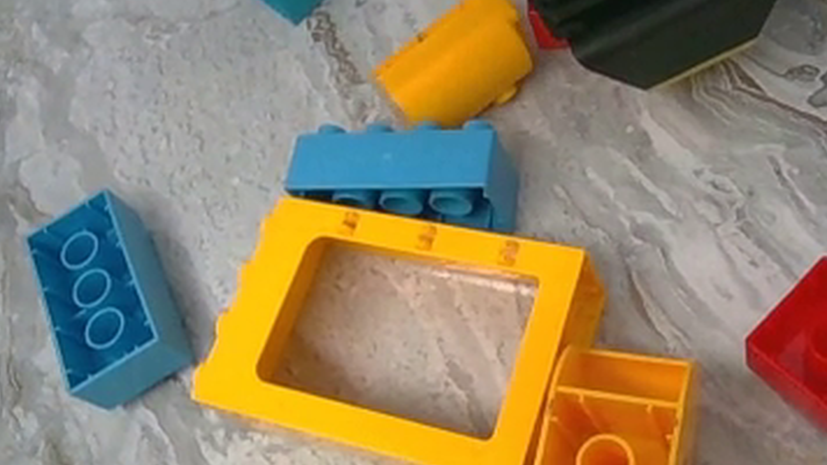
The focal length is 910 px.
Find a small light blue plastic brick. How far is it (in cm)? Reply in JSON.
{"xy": [108, 298], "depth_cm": 27.9}
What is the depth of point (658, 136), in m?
0.286
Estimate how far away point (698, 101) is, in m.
0.288
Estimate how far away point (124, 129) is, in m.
0.338
